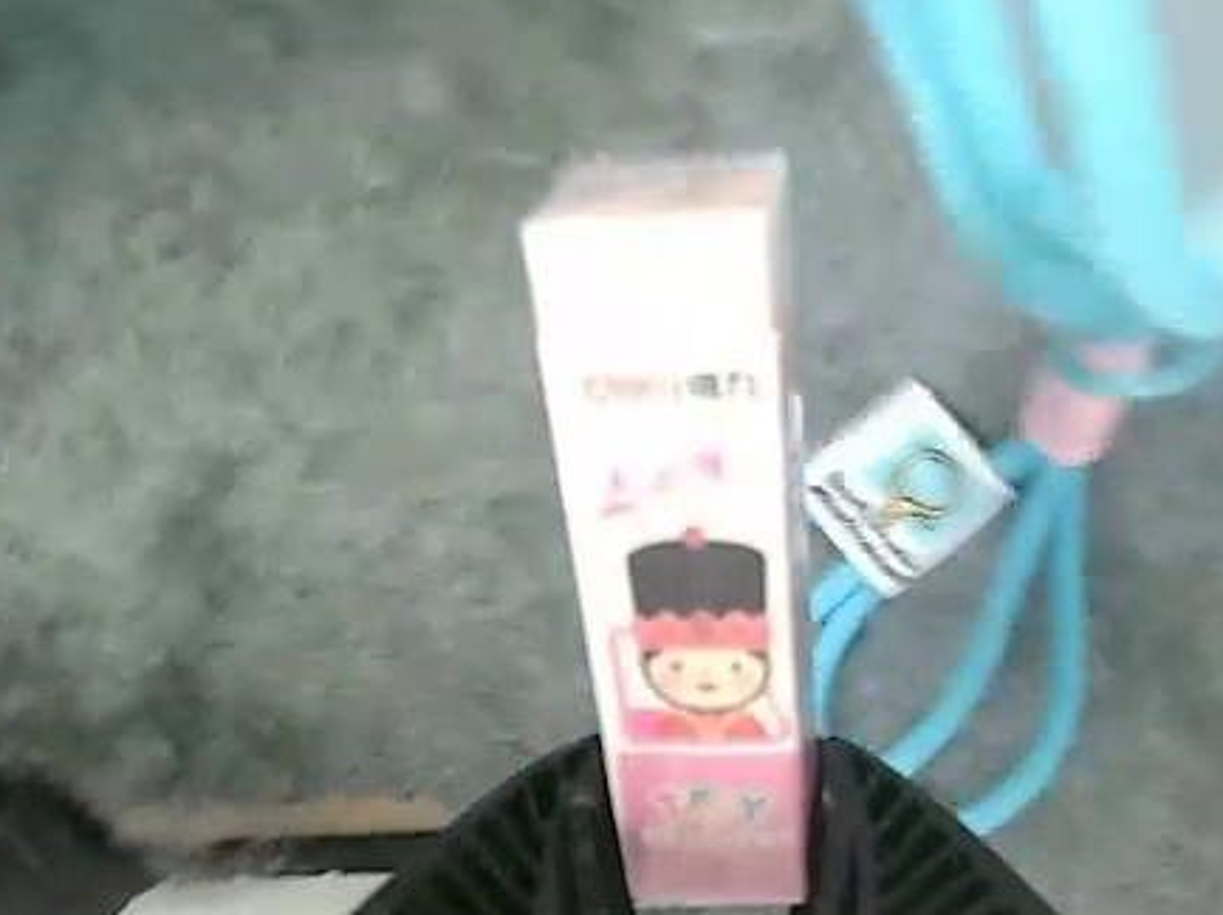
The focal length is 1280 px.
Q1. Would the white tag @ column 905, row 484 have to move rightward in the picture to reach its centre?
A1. no

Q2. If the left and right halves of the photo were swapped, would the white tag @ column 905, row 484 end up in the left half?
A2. yes

